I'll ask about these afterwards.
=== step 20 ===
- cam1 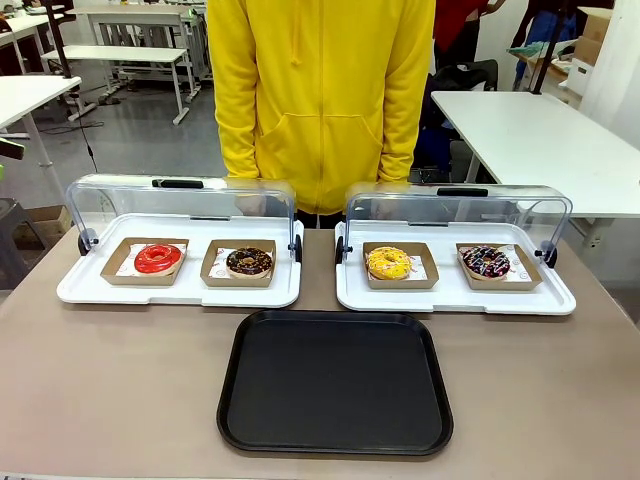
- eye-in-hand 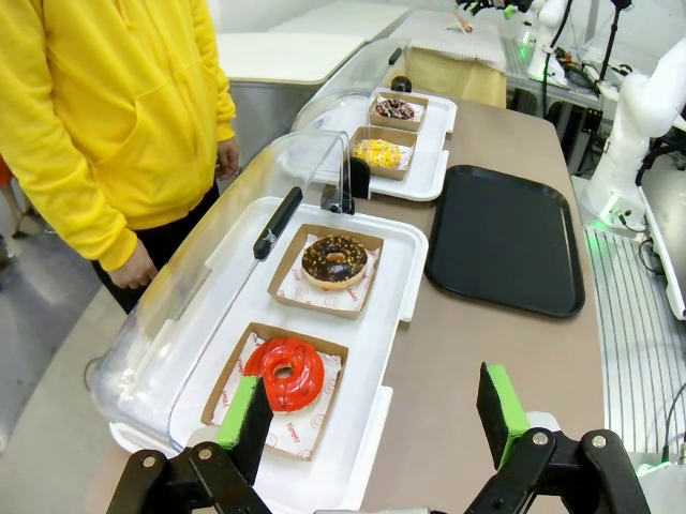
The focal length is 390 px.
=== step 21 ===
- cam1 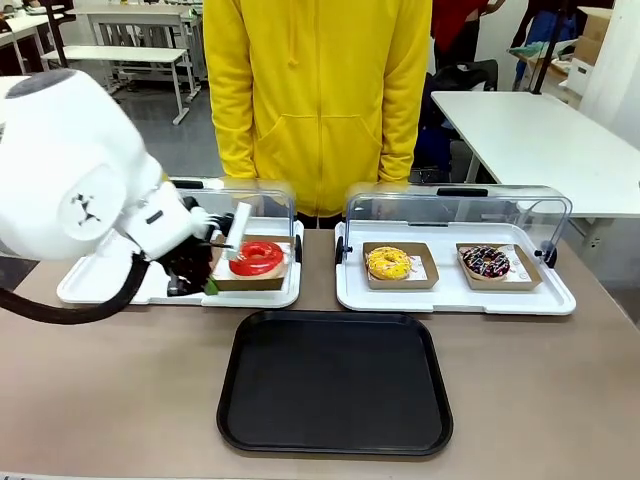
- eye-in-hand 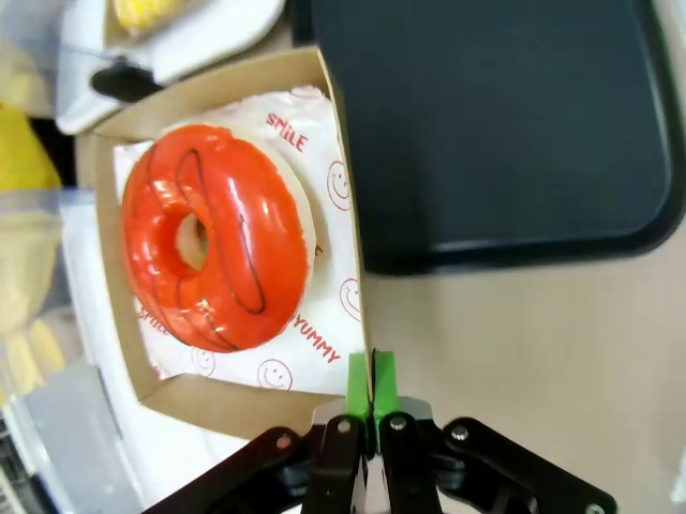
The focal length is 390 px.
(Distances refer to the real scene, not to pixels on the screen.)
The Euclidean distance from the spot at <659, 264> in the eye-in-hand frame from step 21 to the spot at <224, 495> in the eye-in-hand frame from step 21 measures 28.4cm.
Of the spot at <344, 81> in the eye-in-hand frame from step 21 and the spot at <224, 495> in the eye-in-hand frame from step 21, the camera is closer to the spot at <224, 495> in the eye-in-hand frame from step 21.
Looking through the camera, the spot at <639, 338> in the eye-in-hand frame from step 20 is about 66.2cm away.
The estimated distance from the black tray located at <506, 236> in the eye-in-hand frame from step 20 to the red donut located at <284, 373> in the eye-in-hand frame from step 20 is 43.9cm.
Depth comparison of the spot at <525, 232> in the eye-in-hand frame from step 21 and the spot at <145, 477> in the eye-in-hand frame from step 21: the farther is the spot at <145, 477> in the eye-in-hand frame from step 21.
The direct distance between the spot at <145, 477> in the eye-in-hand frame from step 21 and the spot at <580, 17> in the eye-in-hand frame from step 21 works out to 64.9cm.
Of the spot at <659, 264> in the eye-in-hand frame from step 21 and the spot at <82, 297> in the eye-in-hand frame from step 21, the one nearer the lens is the spot at <659, 264> in the eye-in-hand frame from step 21.
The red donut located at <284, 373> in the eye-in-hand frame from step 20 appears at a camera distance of 44.2cm.
